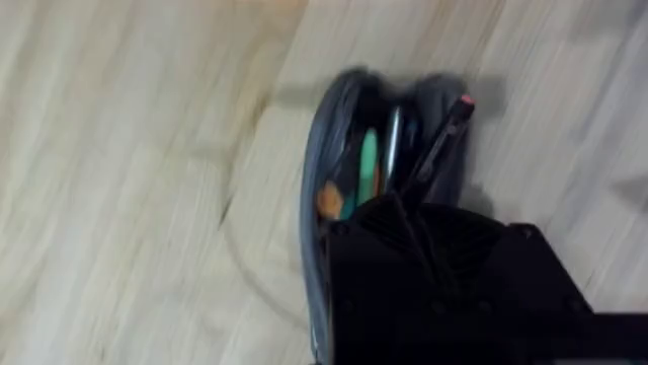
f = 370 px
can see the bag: Y
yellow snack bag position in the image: Not visible
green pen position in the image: <370, 163>
